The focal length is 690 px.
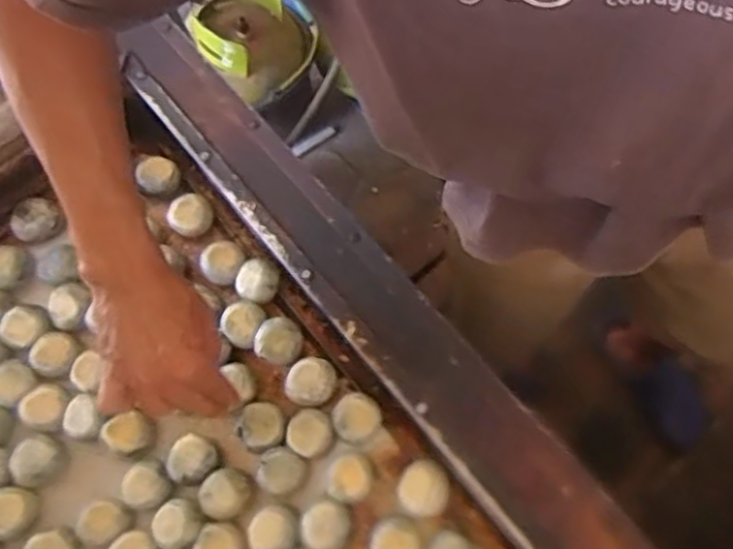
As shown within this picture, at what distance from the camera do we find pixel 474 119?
14.29 inches

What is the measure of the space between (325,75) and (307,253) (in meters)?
0.986

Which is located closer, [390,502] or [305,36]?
[390,502]

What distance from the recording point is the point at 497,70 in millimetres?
326

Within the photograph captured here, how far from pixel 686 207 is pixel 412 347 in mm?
239

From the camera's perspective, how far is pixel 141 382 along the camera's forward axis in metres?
0.534

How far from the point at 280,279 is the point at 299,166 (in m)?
0.108

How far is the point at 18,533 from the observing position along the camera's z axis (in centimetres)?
63.4

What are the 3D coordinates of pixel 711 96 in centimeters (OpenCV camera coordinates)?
(15.8, -8.2, 29.5)

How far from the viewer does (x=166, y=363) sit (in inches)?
20.95

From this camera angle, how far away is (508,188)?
42.3cm

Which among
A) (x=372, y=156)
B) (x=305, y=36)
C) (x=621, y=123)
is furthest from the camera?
(x=372, y=156)

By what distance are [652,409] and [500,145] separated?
1.151 m

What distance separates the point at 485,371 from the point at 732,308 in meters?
0.356

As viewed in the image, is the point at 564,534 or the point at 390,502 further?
the point at 390,502

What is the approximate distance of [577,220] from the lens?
0.497 m

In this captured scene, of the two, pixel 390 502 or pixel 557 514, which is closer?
pixel 557 514

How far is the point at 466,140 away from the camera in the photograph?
38.4 centimetres

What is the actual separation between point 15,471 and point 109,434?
3.05 inches

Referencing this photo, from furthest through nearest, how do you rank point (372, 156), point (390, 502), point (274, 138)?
1. point (372, 156)
2. point (274, 138)
3. point (390, 502)

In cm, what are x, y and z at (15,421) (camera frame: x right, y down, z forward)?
(-29.9, 12.6, 66.5)

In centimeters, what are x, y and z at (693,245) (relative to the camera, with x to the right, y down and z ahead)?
(30.1, -2.6, 60.2)

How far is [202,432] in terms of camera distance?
62.0 centimetres
